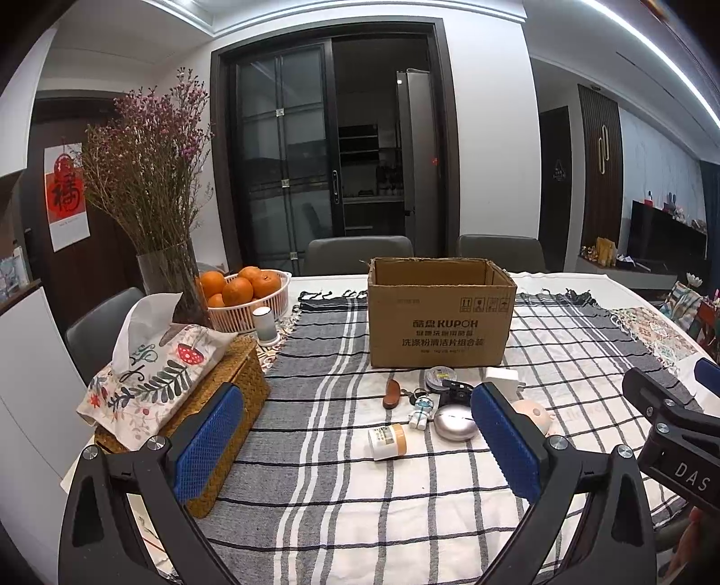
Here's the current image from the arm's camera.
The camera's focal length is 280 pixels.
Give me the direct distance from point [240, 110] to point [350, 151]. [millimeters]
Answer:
2171 millimeters
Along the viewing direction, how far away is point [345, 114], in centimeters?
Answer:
303.5 centimeters
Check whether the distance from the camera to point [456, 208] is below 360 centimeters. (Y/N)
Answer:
Y
